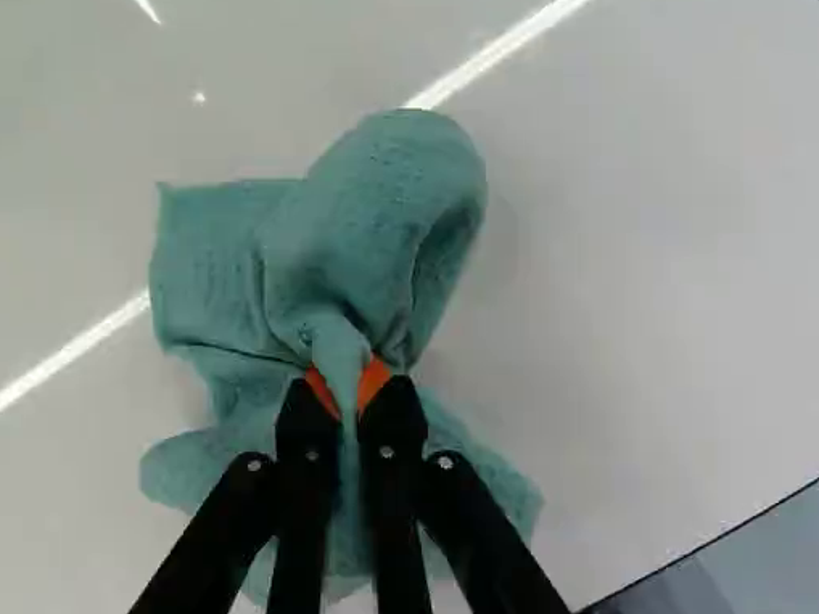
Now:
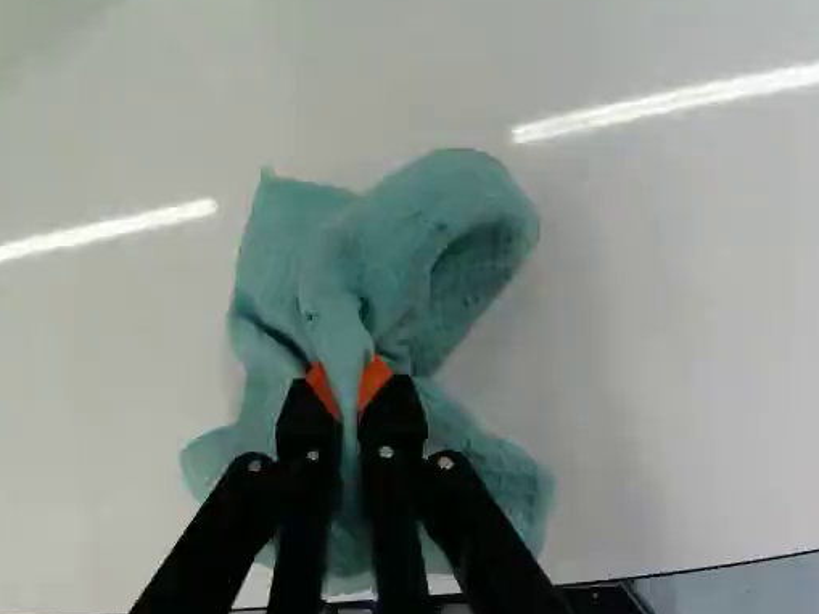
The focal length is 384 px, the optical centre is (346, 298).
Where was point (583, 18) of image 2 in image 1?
[128, 184]
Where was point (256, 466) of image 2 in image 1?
on the gripper
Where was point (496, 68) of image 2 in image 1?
[76, 260]
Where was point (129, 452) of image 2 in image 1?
out of view
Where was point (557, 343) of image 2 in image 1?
hidden
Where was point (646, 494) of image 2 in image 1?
out of view
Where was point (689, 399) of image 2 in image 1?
hidden
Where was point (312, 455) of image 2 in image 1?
on the gripper
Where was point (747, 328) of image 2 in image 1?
hidden
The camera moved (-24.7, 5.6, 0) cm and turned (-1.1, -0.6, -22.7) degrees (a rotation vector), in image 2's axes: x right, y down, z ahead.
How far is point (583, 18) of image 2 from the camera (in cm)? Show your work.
Same point in image 1: (128, 184)
Lens distortion: small
Without the rotation = (128, 184) rotated by (1.1, 0.6, 22.7) degrees = (194, 102)
Shift in x = 194 - 583 = -389 px
Pixels from centre = 194 - 346 = -152 px
Depth = (focal length * move right - pixels from centre * move ahead) / shift = (384 * (-24.7) - (-152) * 0) / (-389) = (-9484.8 - 0) / (-389) = -9484.8 / (-389) = 24.4 cm
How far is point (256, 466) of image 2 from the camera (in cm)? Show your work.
Same point in image 1: it moves with the camera, so can't triangulate
Depth by eye ~ 12.2 cm
